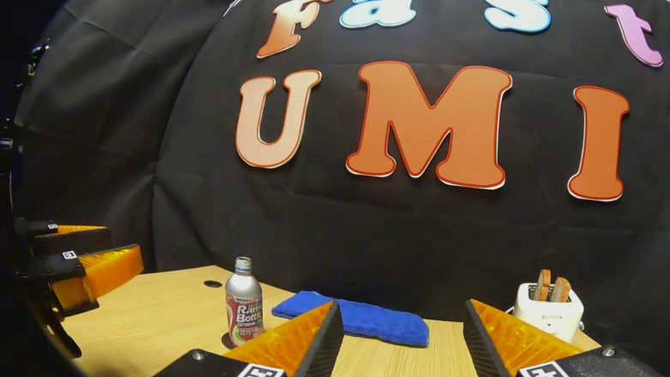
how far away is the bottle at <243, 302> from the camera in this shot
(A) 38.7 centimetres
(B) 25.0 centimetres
(A) 38.7 centimetres

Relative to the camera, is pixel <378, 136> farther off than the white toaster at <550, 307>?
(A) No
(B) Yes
(B) Yes

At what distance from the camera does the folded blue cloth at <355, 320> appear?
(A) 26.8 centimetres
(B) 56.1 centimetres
(B) 56.1 centimetres

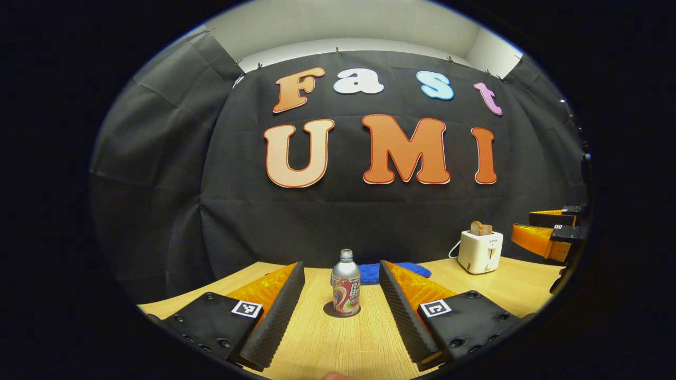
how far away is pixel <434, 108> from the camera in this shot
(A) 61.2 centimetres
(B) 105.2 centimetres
(A) 61.2 centimetres

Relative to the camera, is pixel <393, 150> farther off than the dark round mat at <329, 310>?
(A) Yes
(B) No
(A) Yes

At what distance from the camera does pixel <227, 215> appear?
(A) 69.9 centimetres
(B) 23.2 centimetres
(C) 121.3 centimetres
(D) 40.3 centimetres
(A) 69.9 centimetres

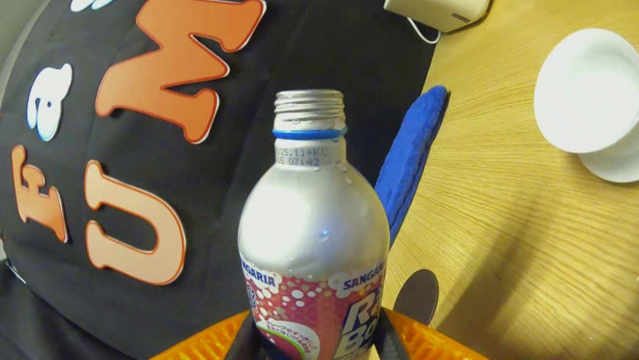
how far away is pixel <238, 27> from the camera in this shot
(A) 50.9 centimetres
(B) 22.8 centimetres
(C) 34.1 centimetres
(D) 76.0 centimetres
(A) 50.9 centimetres

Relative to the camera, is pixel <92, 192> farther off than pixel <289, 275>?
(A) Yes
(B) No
(A) Yes

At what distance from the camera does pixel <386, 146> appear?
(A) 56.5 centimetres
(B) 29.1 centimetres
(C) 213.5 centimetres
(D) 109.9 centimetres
(A) 56.5 centimetres

